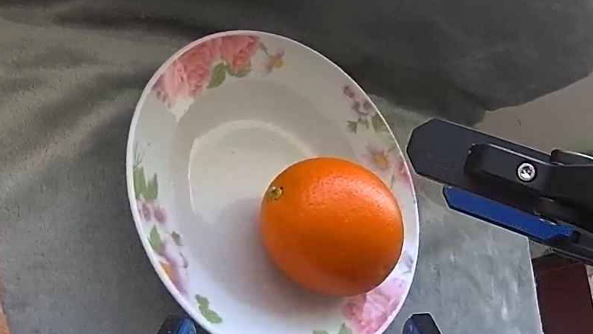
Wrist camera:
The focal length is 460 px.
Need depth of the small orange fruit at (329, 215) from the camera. 20.3 cm
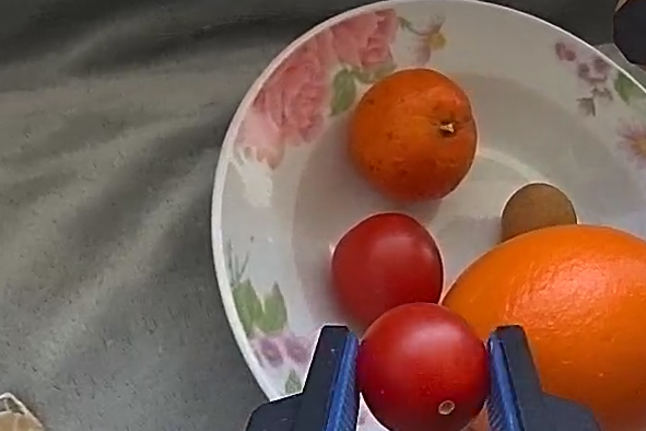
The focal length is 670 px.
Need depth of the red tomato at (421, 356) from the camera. 10.9 cm
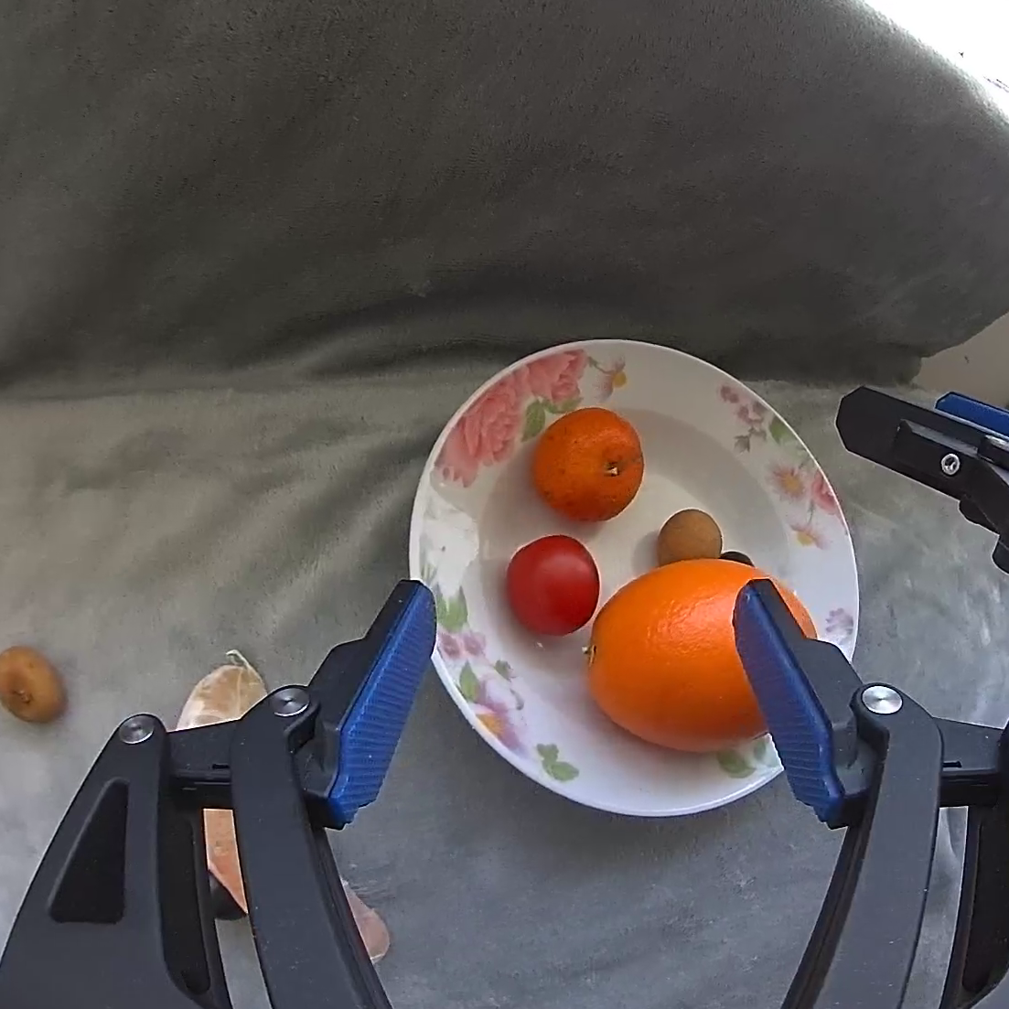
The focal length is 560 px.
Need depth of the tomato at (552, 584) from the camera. 17.7 cm
